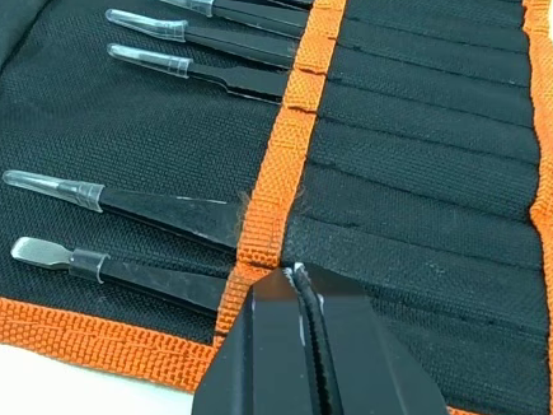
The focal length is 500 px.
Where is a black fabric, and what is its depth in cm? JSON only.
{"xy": [420, 183], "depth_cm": 11.4}
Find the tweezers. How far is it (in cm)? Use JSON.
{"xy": [276, 52], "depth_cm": 13.2}
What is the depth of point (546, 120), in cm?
12.5
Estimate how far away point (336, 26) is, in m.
0.14
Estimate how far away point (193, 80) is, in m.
0.13
